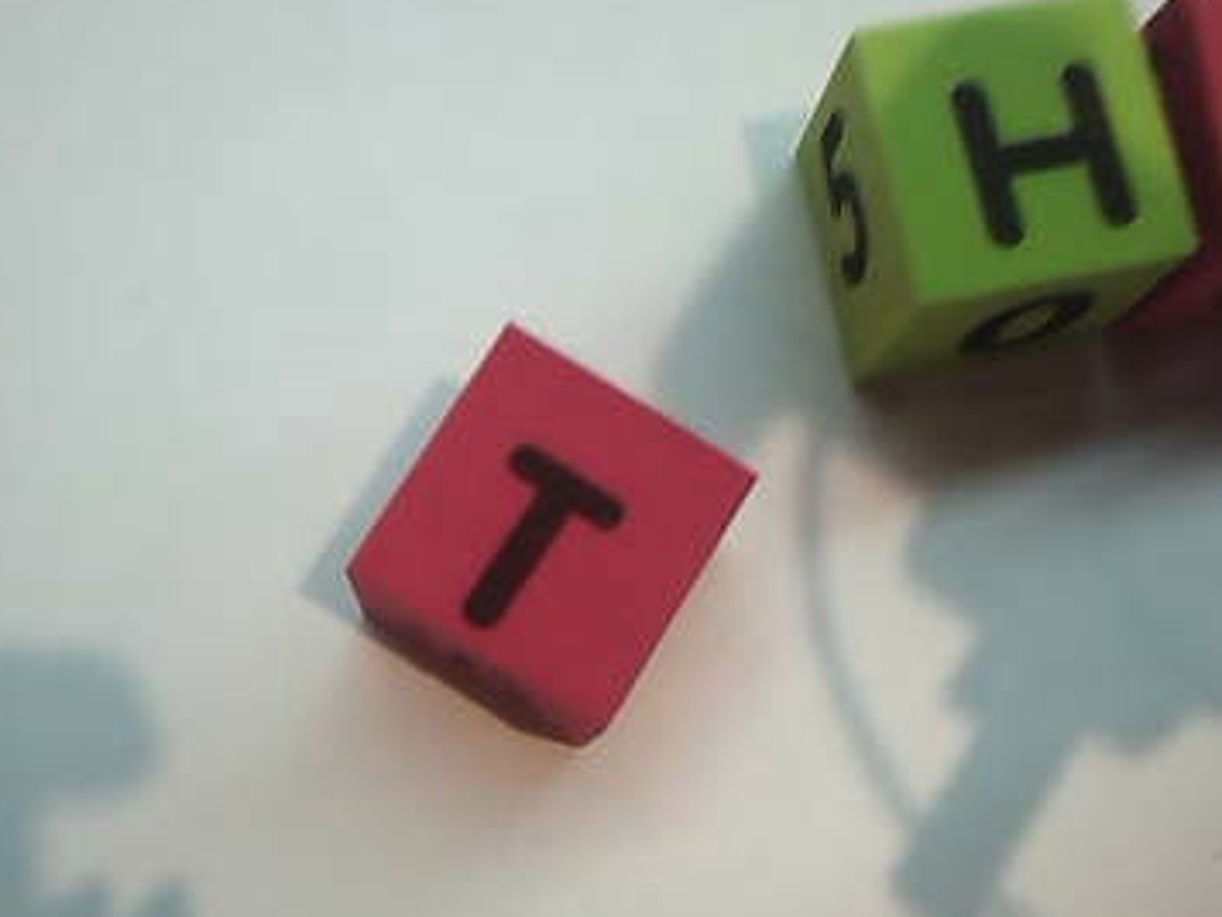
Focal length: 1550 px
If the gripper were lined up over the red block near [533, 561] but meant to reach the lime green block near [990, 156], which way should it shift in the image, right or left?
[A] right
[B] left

[A] right

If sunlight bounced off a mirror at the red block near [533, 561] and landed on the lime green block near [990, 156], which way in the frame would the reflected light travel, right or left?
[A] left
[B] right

[B] right

